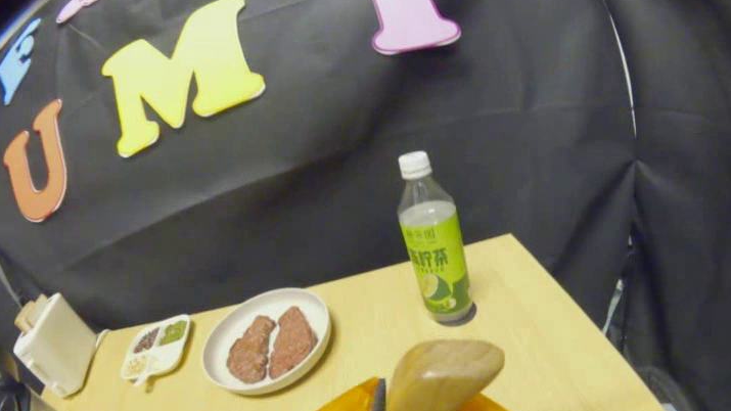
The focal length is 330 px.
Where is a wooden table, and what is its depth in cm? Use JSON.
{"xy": [550, 358], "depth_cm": 30.0}
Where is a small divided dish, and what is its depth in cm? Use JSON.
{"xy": [156, 349], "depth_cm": 43.2}
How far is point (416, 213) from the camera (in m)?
0.33
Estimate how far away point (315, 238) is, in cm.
66.5
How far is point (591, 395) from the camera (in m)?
0.24
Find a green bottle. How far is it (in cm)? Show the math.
Location: (436, 246)
Edge pixels: (405, 243), (460, 229)
Apparent size = sqrt((460 - 405)**2 + (243 - 229)**2) = 57 px
Physical size ~ 6.0 cm
Distance from the camera = focal length * physical size / apparent size = 330 * 6.0 / 57 = 34.7 cm
